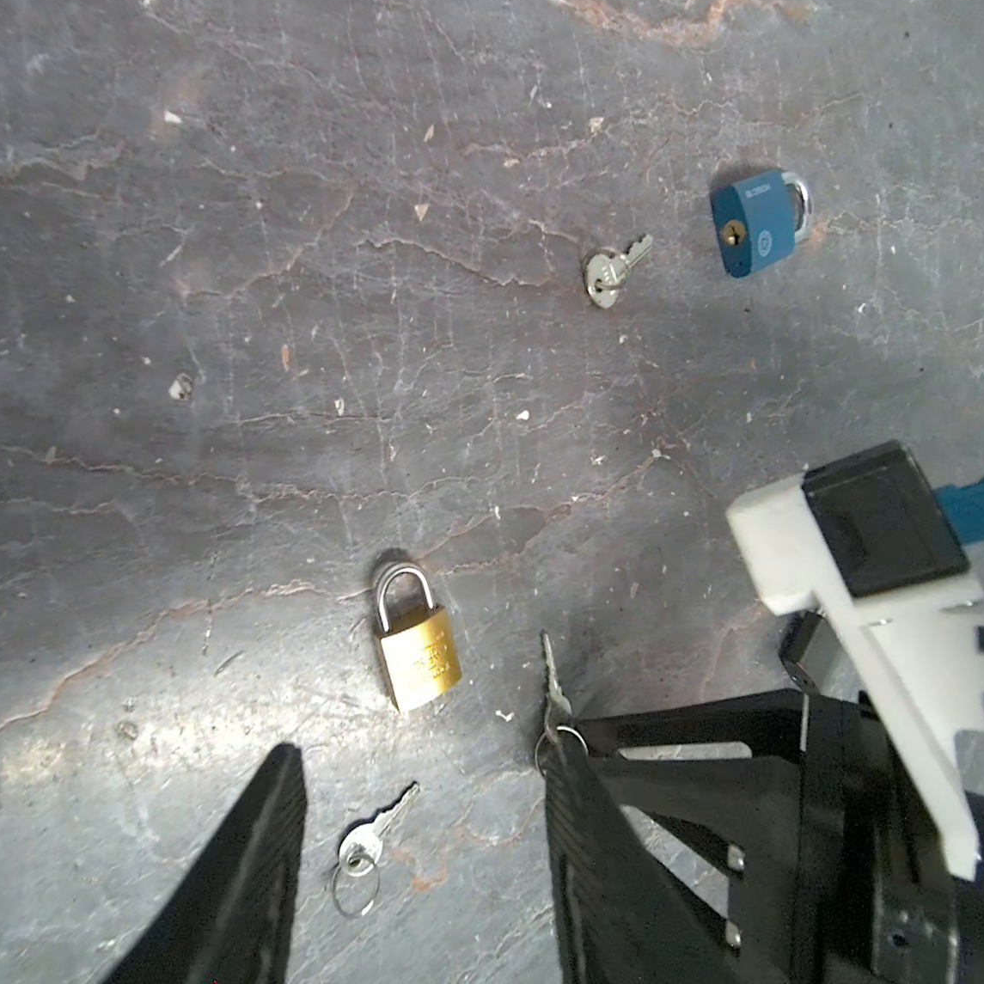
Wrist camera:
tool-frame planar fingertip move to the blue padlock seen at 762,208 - 15.3 centimeters right; 6.3 centimeters up.
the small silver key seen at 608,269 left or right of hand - Right.
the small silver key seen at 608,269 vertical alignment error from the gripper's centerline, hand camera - 4.5 centimeters up.
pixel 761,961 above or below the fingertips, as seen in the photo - Below.
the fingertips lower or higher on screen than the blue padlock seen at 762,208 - Lower.
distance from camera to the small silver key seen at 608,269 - 22.9 centimeters.
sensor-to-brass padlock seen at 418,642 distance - 18.4 centimeters.
